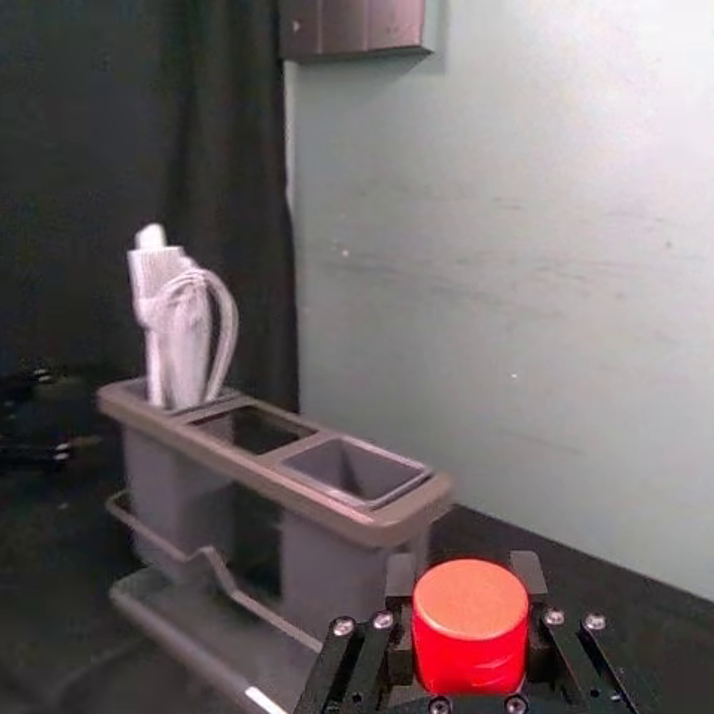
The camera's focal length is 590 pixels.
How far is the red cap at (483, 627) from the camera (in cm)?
12.0
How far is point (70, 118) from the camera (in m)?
0.760
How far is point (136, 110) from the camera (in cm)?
80.5
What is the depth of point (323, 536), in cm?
27.6
